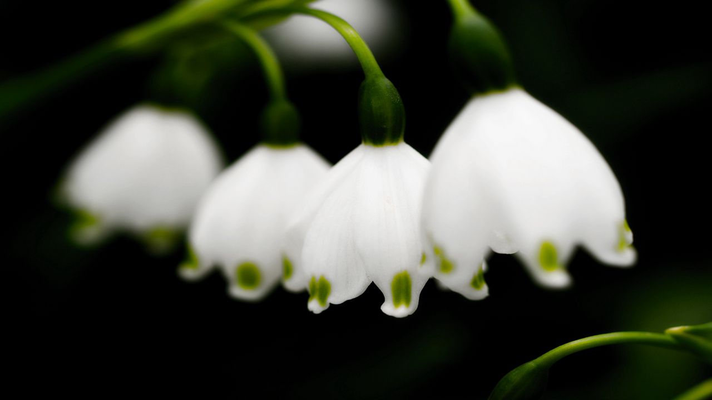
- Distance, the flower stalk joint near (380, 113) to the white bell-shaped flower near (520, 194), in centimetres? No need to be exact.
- I get 2 cm.
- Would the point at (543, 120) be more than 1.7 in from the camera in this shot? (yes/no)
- yes
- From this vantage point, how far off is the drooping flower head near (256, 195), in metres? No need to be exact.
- That's 0.12 m.
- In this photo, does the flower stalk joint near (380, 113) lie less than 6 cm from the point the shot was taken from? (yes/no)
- no
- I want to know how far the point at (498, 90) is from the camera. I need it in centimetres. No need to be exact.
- Approximately 10 cm.
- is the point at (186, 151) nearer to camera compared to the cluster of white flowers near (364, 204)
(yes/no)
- no
